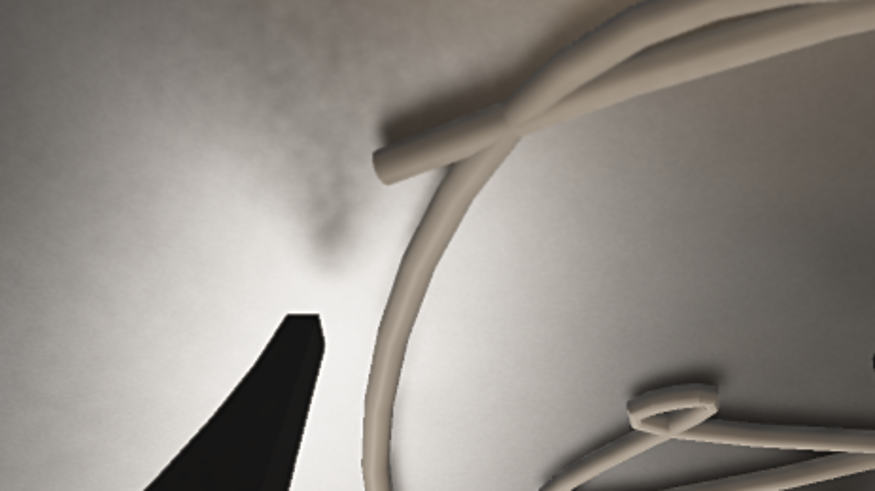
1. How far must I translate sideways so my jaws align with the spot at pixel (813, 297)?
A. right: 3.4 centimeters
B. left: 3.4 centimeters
A
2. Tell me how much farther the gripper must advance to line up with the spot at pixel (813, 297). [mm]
8 millimeters
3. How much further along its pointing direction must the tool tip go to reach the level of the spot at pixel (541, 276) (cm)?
0.8 centimeters
